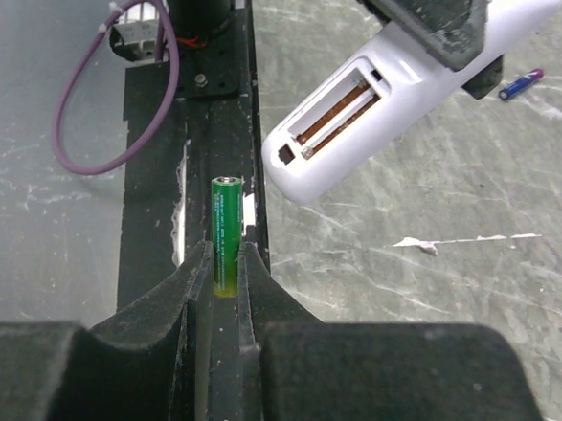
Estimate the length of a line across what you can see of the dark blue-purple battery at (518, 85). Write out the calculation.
Physical size ~ 4.8 cm
Opposite edges: (499, 98), (543, 70)
Size in pixels = sqrt((543 - 499)**2 + (98 - 70)**2) = 52 px
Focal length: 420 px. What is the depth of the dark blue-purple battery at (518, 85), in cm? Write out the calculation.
Depth = focal length * physical size / size in pixels = 420 * 4.8 / 52 = 38.8 cm
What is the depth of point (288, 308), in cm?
9.0
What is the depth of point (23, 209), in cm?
37.8
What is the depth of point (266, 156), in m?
0.217
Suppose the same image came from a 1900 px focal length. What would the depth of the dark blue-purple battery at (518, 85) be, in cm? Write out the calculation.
Depth = focal length * physical size / size in pixels = 1900 * 4.8 / 52 = 175.4 cm
